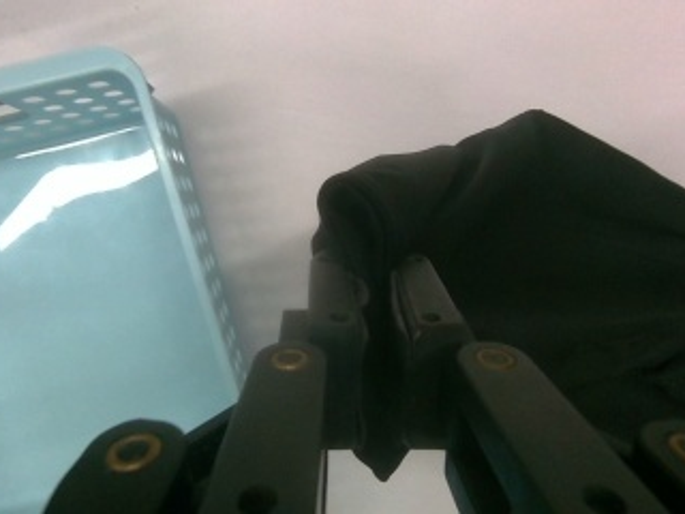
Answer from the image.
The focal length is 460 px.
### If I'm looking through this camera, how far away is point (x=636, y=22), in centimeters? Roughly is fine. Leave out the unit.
29

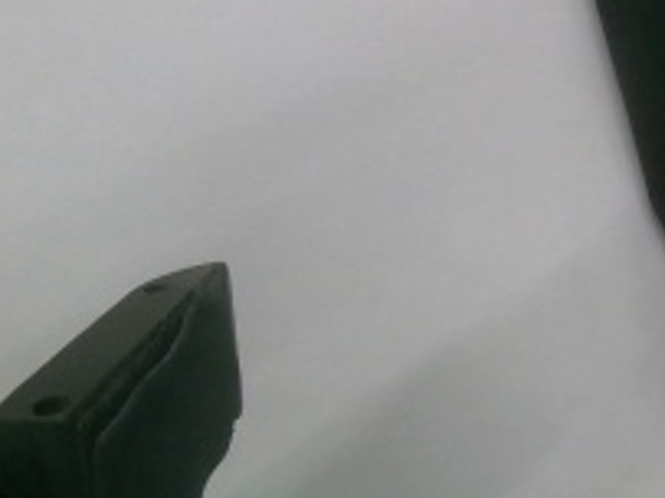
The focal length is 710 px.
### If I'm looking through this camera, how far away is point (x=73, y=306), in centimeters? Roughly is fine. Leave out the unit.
16

